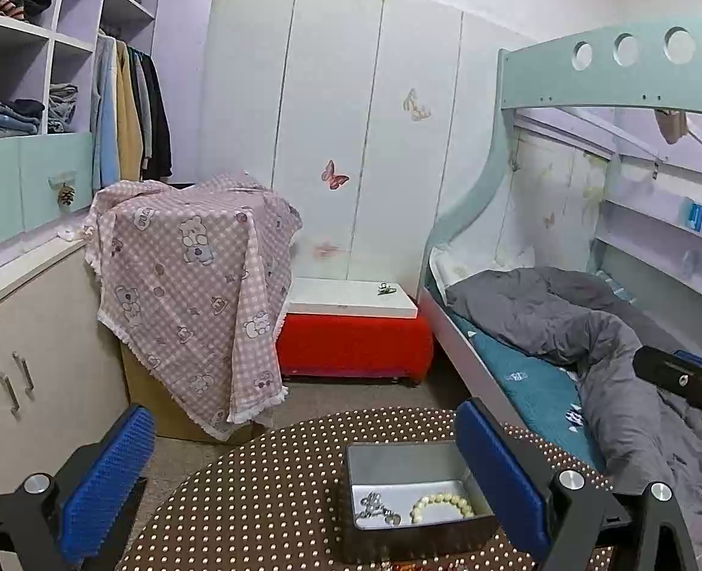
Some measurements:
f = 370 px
range to pixel (311,491) (m) = 0.33
line length pixel (267,93) to pixel (559,259) (m) = 1.79
pixel (427,372)/pixel (267,93) closer to camera = pixel (267,93)
point-to-point distance pixel (288,395)–pixel (141,16) (m) = 1.75
estimated 3D distance, pixel (311,491) to pixel (427,372) (m) = 1.57
pixel (141,16) vs pixel (559,259) nearer camera = pixel (141,16)
